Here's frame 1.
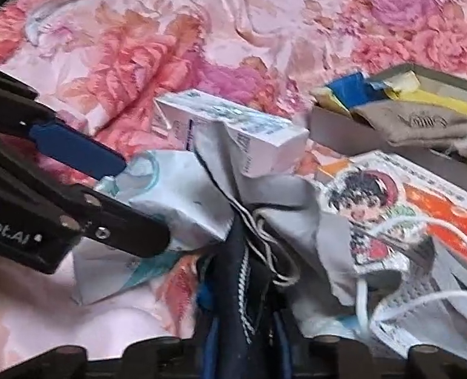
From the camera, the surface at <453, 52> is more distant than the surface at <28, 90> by 43.9 cm.
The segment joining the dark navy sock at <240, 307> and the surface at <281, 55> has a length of 40.5 cm.
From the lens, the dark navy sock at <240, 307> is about 13.3 cm away.
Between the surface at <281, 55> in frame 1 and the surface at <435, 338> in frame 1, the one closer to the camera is the surface at <435, 338> in frame 1.
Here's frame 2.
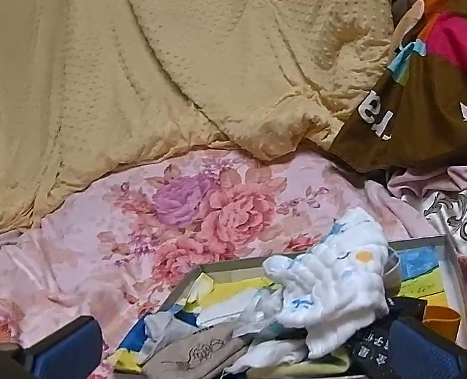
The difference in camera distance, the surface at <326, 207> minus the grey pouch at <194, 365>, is 35.7 cm.
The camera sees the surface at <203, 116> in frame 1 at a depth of 32.7 cm.
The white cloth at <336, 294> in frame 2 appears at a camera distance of 34.5 cm.
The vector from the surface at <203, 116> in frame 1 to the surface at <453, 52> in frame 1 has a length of 52.6 cm.
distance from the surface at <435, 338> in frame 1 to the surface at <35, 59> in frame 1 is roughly 34.2 cm
